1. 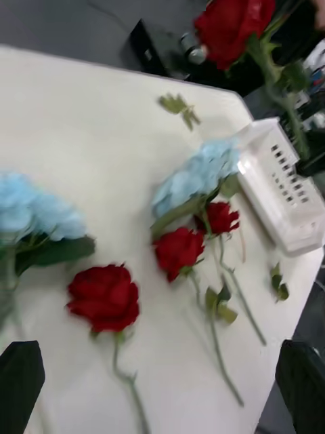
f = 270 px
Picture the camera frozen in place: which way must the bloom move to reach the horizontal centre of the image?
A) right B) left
A
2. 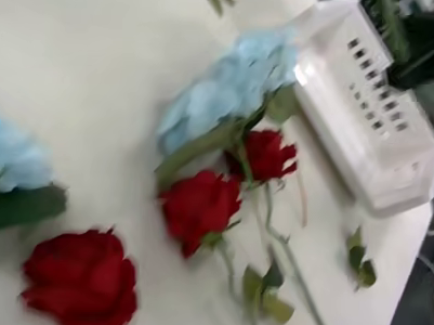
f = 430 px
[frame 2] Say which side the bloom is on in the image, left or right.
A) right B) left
B
